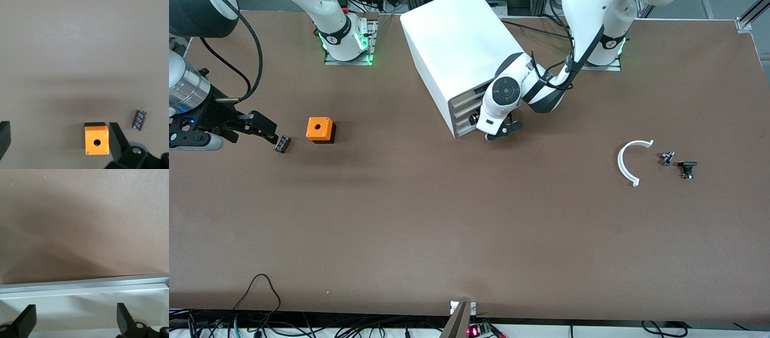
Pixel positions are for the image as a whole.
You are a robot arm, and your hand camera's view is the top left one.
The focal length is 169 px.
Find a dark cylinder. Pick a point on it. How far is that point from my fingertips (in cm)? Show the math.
Where the fingertips would meet: pixel (61, 126), depth ≈ 16.4 cm
Dark cylinder: pixel (140, 119), depth ≈ 54.2 cm
Ahead = object depth - fingertip depth = 54.2 - 16.4 = 37.8 cm
Right of the fingertips ≈ 23.2 cm
Down from the fingertips ≈ 11.8 cm
Total distance = √(ahead² + right² + down²) = √(37.8² + 23.2² + 11.8²) = 45.9 cm
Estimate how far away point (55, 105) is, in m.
0.57
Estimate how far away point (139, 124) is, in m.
0.54
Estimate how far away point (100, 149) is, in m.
0.52
